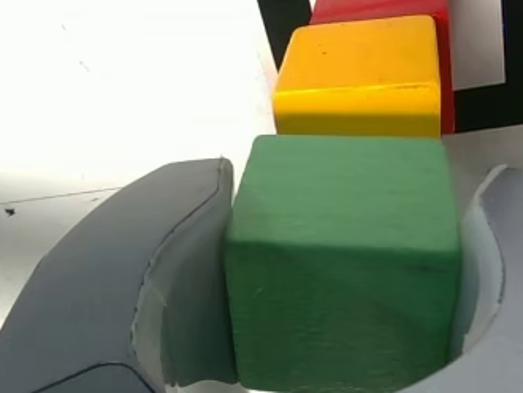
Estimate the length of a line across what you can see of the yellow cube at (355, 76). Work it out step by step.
Physical size ~ 3.7 cm
Opposite edges: (279, 76), (438, 76)
Size in the image = 438 - 279 = 159 px
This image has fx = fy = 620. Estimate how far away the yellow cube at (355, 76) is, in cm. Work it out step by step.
Distance = focal length * physical size / size in the image = 620 * 3.7 / 159 = 14.4 cm
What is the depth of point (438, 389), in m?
0.062
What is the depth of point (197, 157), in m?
0.268
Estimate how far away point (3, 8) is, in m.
0.241
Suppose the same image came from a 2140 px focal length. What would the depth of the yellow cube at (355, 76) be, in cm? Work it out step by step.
Distance = focal length * physical size / size in the image = 2140 * 3.7 / 159 = 49.8 cm
